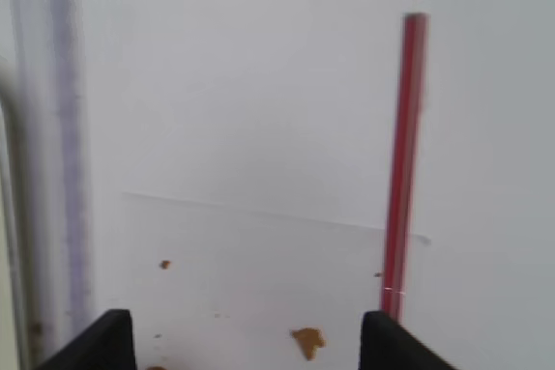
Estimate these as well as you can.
What is the distance that the fingertips are from the red strip seen at 414,42 in inches? Number only.
6.8
